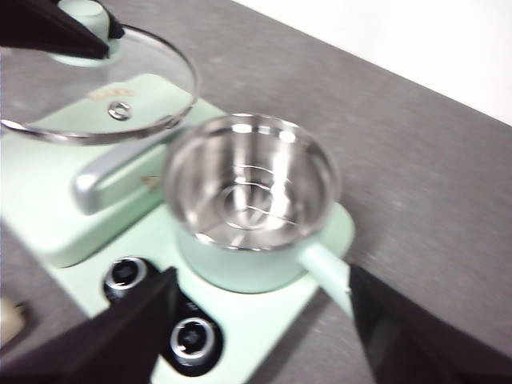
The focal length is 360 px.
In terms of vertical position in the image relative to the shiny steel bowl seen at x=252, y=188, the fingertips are further down.
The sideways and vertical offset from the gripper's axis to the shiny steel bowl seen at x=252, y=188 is 1.1 centimeters to the left and 6.3 centimeters down.
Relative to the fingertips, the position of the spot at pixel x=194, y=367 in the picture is lower.
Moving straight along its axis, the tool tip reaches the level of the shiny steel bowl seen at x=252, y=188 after 25.1 centimeters.
